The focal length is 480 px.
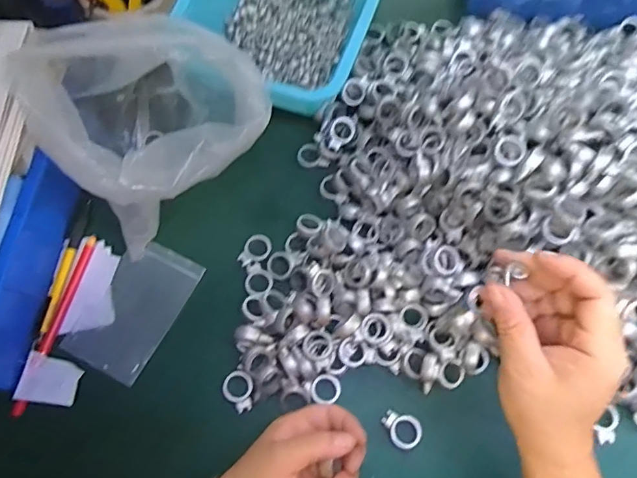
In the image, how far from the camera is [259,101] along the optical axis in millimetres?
391

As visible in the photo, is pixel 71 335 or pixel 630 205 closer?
pixel 630 205

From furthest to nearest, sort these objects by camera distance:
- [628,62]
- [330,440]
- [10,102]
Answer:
[628,62] → [10,102] → [330,440]

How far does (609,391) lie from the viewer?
266 millimetres

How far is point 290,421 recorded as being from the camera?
0.37 metres

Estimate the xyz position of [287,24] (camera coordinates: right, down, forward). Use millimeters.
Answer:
(-36, -252, 559)

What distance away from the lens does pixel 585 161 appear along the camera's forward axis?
0.40 metres

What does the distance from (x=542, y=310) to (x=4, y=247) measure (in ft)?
1.38

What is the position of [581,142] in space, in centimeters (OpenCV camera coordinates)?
(22.0, -8.0, 39.6)

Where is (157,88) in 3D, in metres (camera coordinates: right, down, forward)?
(-0.171, -0.159, 0.507)

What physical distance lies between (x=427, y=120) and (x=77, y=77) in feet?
1.06

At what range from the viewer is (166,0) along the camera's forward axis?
1.613ft

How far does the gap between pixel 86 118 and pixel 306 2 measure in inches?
11.39

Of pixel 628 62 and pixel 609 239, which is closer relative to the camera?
pixel 609 239

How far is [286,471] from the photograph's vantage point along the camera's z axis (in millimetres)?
331

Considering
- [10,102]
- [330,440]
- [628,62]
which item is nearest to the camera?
[330,440]

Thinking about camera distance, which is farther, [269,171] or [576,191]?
[269,171]

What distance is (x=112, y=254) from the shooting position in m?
0.48

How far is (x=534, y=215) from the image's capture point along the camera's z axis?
40.6 centimetres

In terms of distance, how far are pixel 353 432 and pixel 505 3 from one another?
514 millimetres

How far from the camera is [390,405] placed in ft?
1.38

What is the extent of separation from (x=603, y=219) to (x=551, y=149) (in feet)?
0.26

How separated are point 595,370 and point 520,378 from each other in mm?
40
